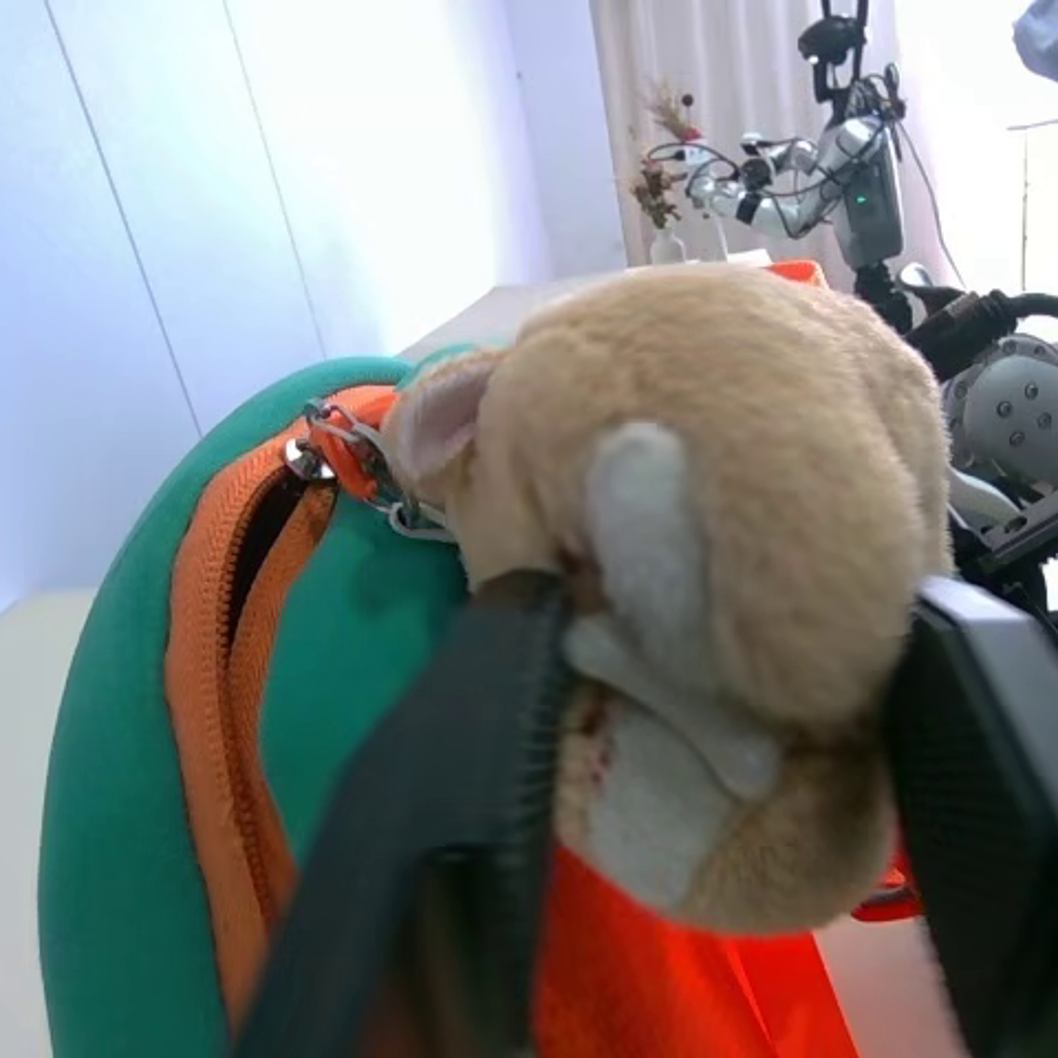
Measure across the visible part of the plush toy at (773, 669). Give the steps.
Actual size ~ 7.2 cm
Opposite edges: (600, 284), (871, 886)
Apparent size = sqrt((871 - 600)**2 + (886 - 284)**2) = 660 px
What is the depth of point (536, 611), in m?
0.082
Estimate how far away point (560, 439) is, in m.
0.088
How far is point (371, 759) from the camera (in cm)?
7.0
